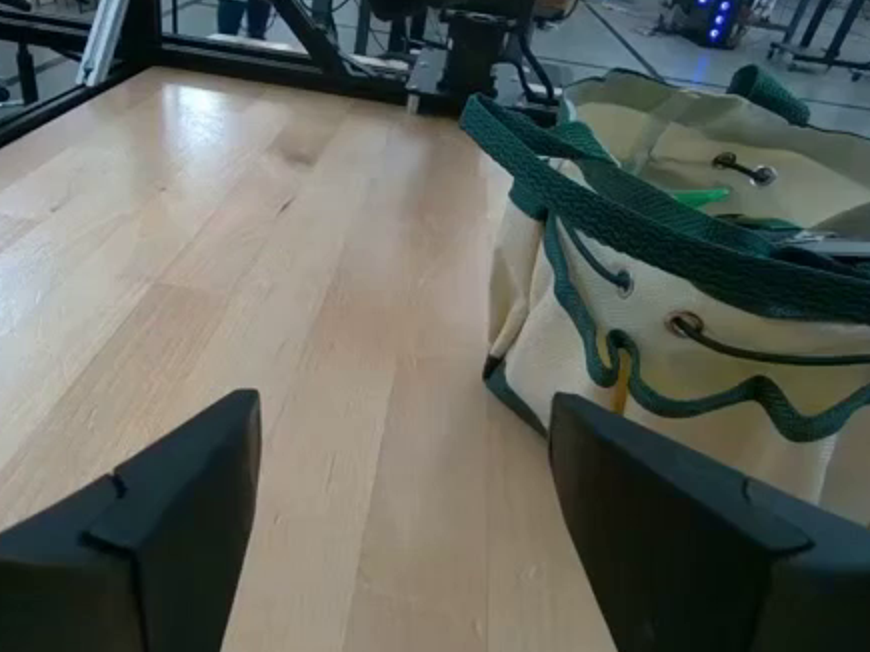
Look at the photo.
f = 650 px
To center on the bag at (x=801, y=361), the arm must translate right.
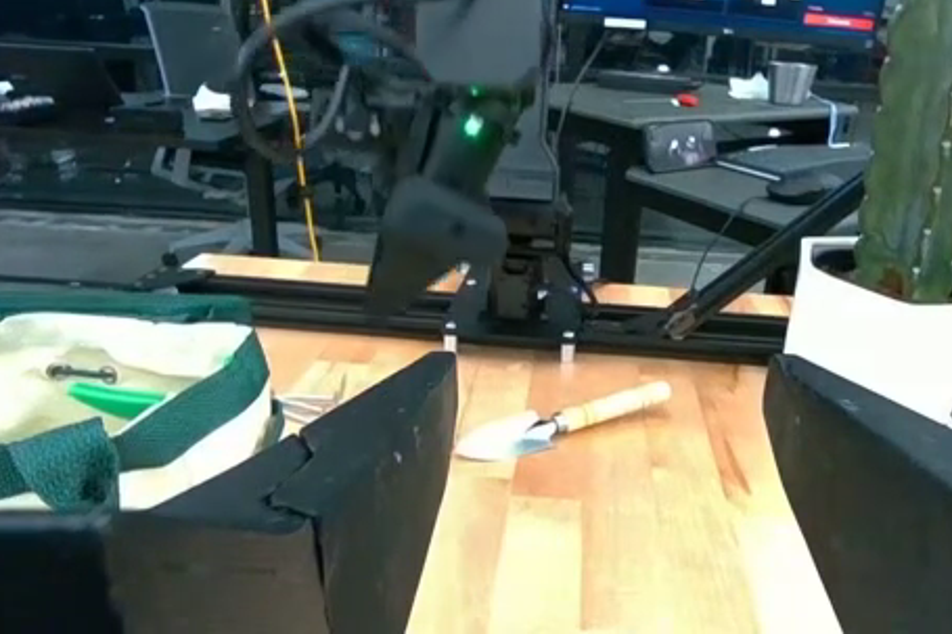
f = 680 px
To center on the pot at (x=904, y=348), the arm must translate right.
